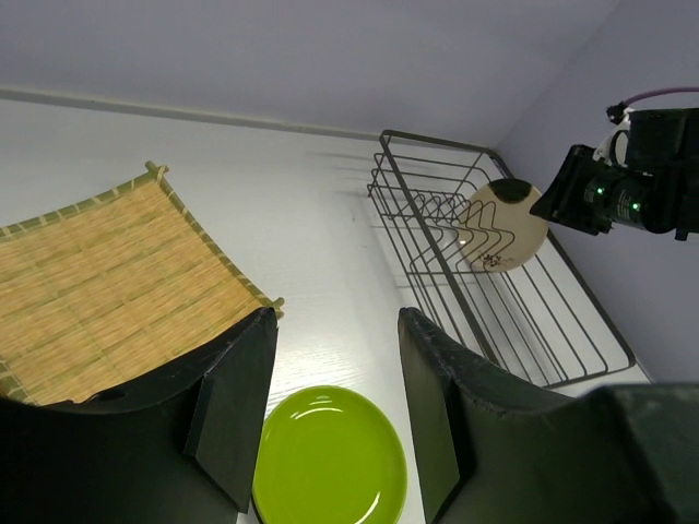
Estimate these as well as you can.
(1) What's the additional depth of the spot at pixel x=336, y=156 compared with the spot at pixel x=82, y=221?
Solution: 316 mm
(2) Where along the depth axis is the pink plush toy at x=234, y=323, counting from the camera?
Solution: This photo doesn't show any pink plush toy.
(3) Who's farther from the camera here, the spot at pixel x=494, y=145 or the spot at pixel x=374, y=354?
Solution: the spot at pixel x=494, y=145
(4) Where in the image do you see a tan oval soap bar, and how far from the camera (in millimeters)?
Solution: I can't tell, because I don't see any tan oval soap bar.
